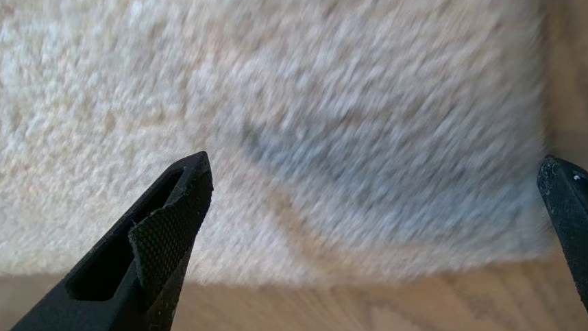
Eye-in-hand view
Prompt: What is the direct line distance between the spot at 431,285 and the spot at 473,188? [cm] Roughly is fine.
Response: Roughly 8 cm.

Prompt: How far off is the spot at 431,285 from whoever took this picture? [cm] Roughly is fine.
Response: About 20 cm.

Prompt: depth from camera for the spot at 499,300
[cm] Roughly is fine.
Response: Depth: 20 cm.

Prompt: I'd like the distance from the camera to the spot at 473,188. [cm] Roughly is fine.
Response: About 14 cm from the camera.

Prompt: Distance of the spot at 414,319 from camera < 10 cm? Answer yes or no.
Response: no

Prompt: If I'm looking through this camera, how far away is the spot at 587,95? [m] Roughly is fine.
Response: About 0.11 m from the camera.

